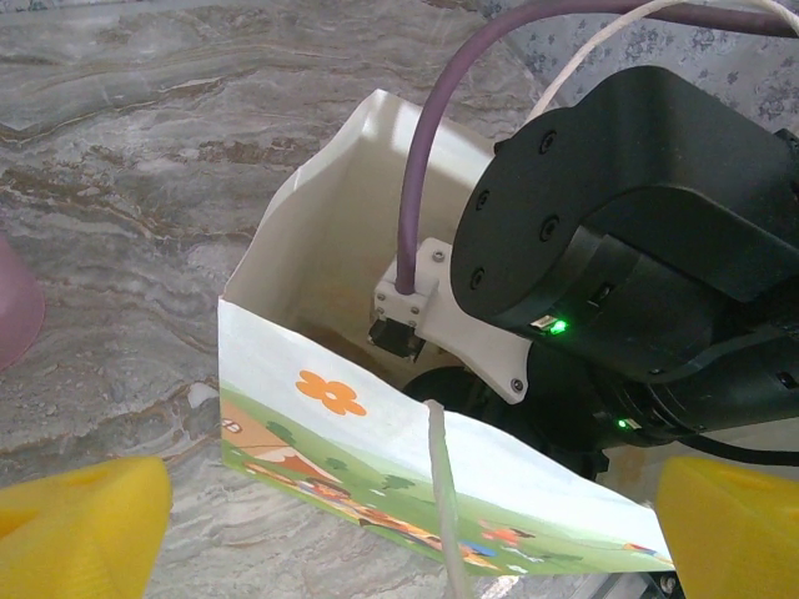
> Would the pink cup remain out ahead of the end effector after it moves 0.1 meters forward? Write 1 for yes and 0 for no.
1
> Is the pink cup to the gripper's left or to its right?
left
